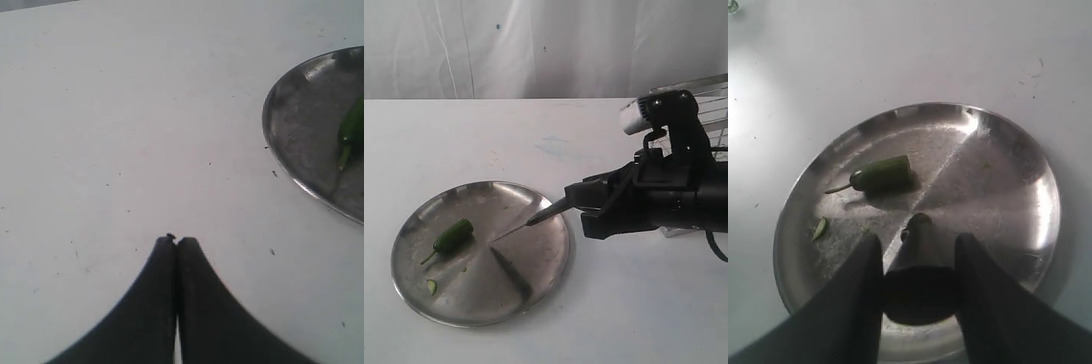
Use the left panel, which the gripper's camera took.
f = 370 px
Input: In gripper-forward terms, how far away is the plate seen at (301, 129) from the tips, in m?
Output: about 0.226 m
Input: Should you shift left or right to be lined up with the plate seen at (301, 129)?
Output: right
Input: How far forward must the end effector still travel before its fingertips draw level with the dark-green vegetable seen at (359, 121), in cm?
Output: about 20.4 cm
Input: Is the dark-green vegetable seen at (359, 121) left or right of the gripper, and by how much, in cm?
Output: right 15.4 cm
